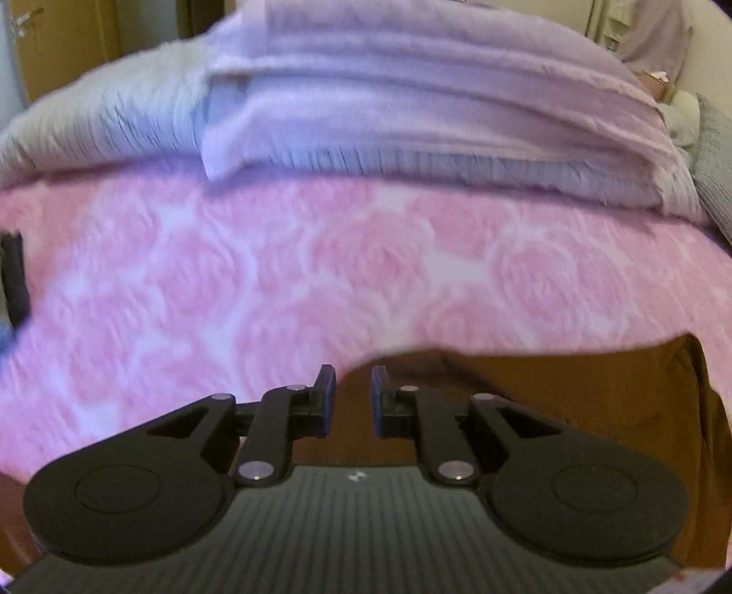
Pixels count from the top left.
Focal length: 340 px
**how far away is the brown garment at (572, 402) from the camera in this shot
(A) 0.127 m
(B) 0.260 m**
B

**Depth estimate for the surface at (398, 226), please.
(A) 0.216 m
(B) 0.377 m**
B

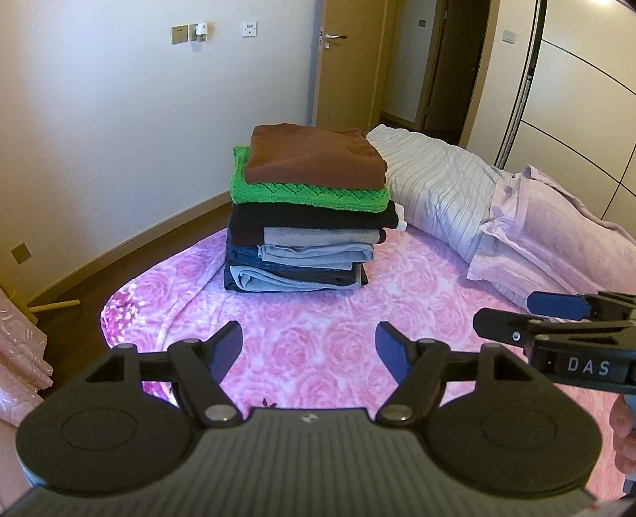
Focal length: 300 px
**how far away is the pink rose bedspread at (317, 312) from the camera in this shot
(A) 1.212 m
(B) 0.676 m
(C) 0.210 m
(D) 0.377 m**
B

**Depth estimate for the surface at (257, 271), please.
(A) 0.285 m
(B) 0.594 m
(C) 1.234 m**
B

